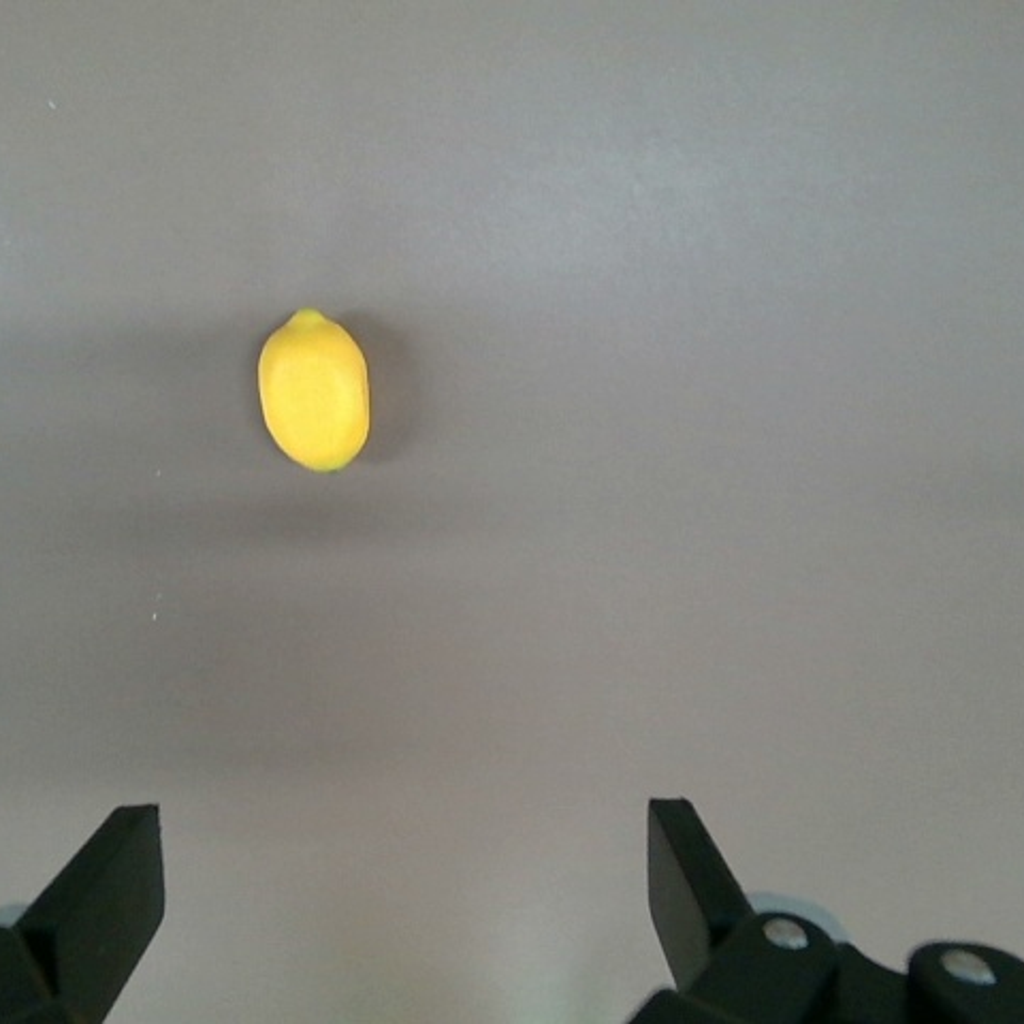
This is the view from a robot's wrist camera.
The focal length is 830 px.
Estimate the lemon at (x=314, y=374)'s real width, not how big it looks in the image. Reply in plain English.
Something like 5.7 cm.
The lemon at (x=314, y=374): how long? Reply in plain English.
I'd put the lemon at (x=314, y=374) at 8.8 cm.
